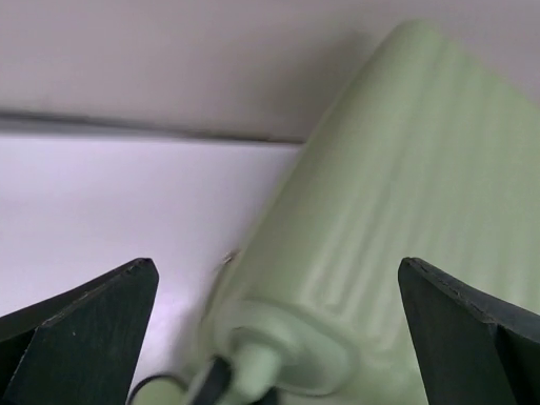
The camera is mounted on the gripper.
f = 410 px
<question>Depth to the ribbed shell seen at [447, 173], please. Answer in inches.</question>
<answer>about 13.3 in</answer>
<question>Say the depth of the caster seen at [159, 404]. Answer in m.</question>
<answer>about 0.366 m</answer>
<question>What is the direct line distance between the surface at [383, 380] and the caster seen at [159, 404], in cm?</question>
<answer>about 22.8 cm</answer>
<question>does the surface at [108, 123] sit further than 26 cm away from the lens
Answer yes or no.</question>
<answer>yes</answer>
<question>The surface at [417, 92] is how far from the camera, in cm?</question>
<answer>about 37.5 cm</answer>
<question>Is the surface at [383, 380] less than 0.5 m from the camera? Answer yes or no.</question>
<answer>yes</answer>
